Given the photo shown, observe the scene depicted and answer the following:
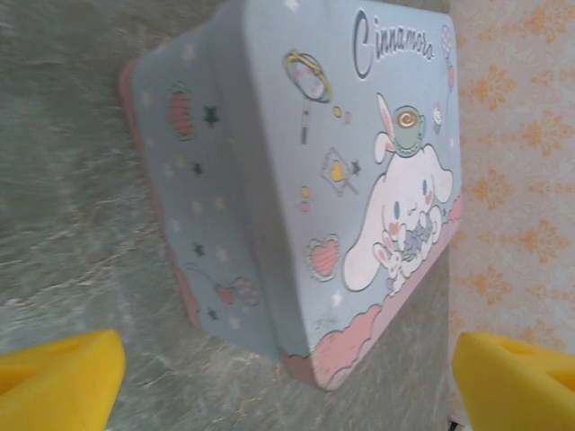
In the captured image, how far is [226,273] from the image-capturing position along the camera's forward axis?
0.420 ft

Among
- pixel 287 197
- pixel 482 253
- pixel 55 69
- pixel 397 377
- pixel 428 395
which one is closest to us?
pixel 287 197

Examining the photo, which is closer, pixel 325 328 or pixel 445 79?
pixel 325 328

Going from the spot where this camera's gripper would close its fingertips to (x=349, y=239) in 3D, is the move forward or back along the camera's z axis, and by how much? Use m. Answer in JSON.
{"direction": "forward", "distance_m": 0.032}

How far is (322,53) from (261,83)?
29mm

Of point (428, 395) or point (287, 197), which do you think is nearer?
point (287, 197)

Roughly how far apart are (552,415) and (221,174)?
0.095 meters

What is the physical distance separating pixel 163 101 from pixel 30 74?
0.143 feet

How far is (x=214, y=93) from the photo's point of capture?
0.099 metres

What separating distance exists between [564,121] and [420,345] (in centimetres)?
33.5

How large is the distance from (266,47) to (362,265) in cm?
8.3

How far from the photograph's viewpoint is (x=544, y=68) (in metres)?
0.447

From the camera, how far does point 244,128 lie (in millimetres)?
95

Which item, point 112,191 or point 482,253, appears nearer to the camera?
point 112,191

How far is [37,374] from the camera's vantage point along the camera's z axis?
0.068m

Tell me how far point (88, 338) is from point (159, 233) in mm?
71

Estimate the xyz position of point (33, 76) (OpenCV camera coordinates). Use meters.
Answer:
(-0.082, -0.046, 0.115)

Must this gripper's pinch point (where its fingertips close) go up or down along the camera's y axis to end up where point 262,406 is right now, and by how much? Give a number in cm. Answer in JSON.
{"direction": "down", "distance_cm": 7.7}

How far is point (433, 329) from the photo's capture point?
17.01 inches

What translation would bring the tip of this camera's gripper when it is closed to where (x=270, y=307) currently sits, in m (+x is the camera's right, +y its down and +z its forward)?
(-0.005, -0.005, 0.022)

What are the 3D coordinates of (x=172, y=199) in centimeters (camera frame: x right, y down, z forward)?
(-4.3, -0.6, 13.6)

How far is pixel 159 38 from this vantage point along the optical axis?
147 millimetres

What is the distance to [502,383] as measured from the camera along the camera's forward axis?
0.243 feet

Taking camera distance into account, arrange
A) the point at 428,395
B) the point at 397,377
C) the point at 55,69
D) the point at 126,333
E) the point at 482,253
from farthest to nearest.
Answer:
the point at 482,253 > the point at 428,395 > the point at 397,377 > the point at 126,333 > the point at 55,69

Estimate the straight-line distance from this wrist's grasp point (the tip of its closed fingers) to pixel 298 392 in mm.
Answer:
160

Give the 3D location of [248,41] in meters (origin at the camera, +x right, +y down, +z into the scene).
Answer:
(-0.008, -0.042, 0.085)

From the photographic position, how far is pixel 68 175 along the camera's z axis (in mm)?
124
